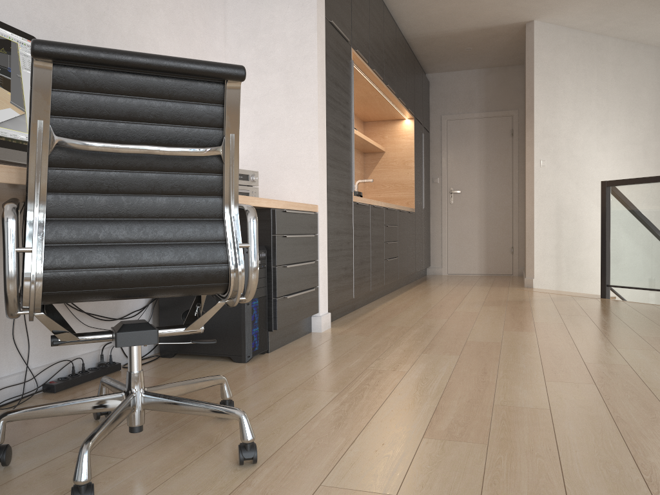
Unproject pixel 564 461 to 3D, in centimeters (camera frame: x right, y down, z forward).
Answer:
(60, 54, 145)

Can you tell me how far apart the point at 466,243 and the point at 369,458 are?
6.35 metres

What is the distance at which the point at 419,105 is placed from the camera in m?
6.89

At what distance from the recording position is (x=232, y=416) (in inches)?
56.5

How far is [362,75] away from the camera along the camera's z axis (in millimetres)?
4679

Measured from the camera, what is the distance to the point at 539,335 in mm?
3197

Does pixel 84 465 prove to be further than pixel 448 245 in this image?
No

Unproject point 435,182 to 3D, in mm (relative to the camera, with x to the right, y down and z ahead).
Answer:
(1413, -877, 7662)

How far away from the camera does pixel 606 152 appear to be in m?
6.27

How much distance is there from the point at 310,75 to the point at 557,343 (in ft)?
6.64

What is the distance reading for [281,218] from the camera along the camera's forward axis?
2.83 meters

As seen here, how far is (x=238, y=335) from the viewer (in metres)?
2.59

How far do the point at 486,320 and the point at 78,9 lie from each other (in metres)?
2.90

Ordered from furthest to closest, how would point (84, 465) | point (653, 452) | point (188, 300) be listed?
point (188, 300)
point (653, 452)
point (84, 465)

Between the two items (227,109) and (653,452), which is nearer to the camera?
(227,109)

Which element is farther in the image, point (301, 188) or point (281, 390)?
point (301, 188)

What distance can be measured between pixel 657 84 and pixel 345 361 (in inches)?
237

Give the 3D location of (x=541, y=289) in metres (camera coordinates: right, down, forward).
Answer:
(2.11, 0.41, 5.70)

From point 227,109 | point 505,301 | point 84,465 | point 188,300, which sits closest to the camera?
point 84,465

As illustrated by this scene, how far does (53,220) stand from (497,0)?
197 inches

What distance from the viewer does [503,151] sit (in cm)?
739

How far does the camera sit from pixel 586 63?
20.0 ft

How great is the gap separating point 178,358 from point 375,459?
1.49m
